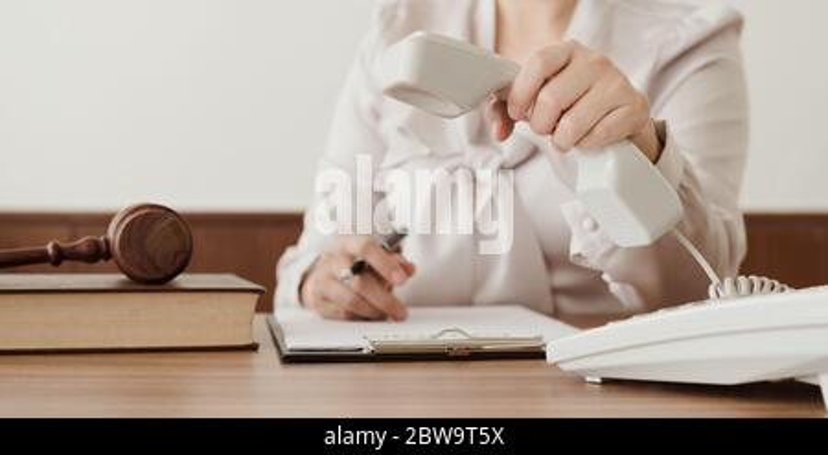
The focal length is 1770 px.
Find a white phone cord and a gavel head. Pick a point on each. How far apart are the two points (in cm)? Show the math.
White phone cord: pixel (731, 282), depth ~ 103.2 cm
Gavel head: pixel (149, 244), depth ~ 119.1 cm
Difference in the image plane ~ 36.4 cm
Depth difference = 119.1 - 103.2 = 15.9 cm
Total distance = sqrt(difference in the image plane**2 + depth difference**2) = sqrt(36.4**2 + 15.9**2) = 39.7 cm
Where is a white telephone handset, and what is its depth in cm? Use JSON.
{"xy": [600, 172], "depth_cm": 106.0}
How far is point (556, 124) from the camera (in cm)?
106.6
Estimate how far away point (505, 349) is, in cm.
114.8
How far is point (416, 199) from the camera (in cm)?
168.4
